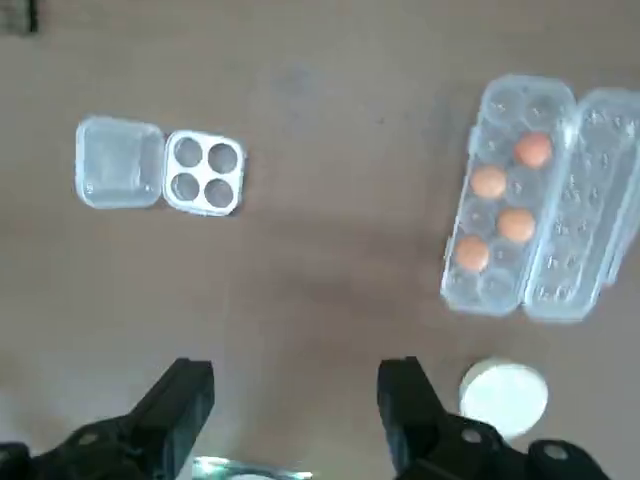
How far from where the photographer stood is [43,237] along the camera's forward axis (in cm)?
57.9

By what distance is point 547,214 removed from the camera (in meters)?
0.505

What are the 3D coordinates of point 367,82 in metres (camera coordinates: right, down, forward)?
(0.058, -0.213, 0.507)

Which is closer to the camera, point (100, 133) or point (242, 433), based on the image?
point (100, 133)

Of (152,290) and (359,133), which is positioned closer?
(359,133)

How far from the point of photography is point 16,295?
60.3 cm

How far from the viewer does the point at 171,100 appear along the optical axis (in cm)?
52.4

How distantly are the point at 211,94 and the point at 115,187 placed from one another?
0.175 meters

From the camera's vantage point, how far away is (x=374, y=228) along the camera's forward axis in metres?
0.551

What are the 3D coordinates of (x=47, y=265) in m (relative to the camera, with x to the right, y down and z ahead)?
(-0.423, 0.033, 0.589)

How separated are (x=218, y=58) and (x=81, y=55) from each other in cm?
18.7

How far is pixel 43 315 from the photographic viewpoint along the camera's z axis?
60.9cm

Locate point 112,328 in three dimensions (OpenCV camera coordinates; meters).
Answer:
(-0.333, 0.134, 0.608)

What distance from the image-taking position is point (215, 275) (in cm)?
57.9

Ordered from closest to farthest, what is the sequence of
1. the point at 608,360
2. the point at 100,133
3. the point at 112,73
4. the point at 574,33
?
the point at 100,133 < the point at 574,33 < the point at 112,73 < the point at 608,360

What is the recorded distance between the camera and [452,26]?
48.6 centimetres

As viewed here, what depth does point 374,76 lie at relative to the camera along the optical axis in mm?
505

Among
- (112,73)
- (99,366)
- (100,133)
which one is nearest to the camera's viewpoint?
(100,133)

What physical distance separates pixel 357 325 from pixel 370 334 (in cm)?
2.5

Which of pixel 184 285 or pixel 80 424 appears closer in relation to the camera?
pixel 184 285

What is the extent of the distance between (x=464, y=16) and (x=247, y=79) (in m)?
0.288

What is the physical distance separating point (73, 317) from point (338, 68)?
0.550 meters

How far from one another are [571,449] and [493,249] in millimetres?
480
